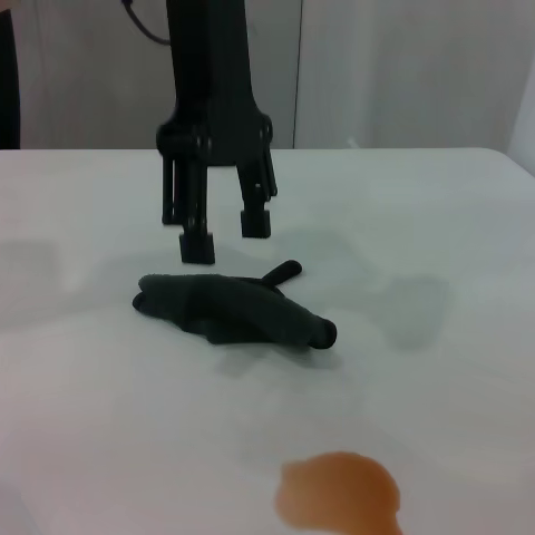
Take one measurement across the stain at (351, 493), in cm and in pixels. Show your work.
Physical span ≈ 6.5 cm
Edge pixels: (276, 493), (399, 493)
Span in pixels = 399 − 276 = 123 px
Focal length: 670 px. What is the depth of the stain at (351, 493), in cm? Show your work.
Distance = focal length × physical span ÷ span in pixels = 670 × 6.5 ÷ 123 = 35.4 cm
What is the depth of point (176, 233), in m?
0.57
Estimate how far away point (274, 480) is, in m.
0.36
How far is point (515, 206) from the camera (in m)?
0.69
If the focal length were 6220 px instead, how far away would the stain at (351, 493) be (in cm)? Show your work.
Distance = focal length × physical span ÷ span in pixels = 6220 × 6.5 ÷ 123 = 328.7 cm
